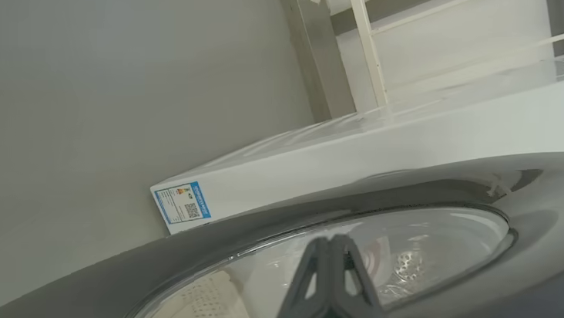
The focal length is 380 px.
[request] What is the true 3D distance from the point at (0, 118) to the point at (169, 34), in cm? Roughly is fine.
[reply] Just about 37 cm.
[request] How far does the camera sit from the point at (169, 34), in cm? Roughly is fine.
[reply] The point at (169, 34) sits about 83 cm away.
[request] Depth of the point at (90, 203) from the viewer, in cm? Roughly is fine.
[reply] 62 cm.
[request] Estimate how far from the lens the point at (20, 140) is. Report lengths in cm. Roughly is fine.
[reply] Depth: 56 cm.
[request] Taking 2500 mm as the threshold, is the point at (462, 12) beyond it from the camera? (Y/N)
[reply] N
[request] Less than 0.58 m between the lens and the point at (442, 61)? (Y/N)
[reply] N
